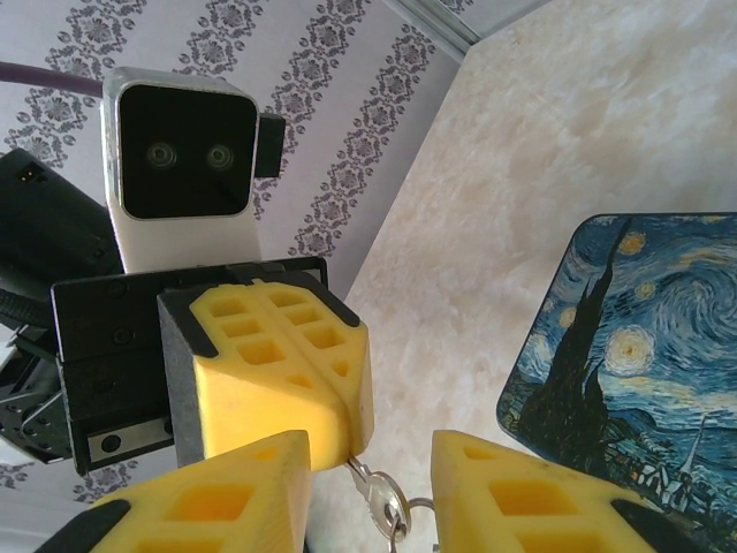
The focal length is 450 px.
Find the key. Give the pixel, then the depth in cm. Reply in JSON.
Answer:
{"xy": [378, 498], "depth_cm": 9.7}

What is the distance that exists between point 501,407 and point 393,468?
0.719 ft

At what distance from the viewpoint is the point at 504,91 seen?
0.562 m

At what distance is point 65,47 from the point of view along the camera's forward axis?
1.962 ft

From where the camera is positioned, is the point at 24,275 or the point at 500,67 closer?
the point at 24,275

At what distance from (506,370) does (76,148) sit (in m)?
0.623

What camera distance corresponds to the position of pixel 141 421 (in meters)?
0.159

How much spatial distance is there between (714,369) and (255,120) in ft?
0.612

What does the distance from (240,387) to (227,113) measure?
0.087 meters

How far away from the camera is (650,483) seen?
0.551 ft

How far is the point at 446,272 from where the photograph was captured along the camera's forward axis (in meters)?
0.500

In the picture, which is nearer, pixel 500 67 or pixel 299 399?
pixel 299 399

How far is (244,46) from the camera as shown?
2.201 ft

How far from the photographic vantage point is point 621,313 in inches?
8.19

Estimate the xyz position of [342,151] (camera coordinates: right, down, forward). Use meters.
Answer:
(-0.043, -0.214, 0.746)

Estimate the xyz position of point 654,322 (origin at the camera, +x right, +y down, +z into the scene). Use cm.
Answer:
(12.3, 1.7, 19.3)

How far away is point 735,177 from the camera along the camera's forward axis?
0.268 metres

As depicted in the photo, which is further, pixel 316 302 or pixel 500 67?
pixel 500 67
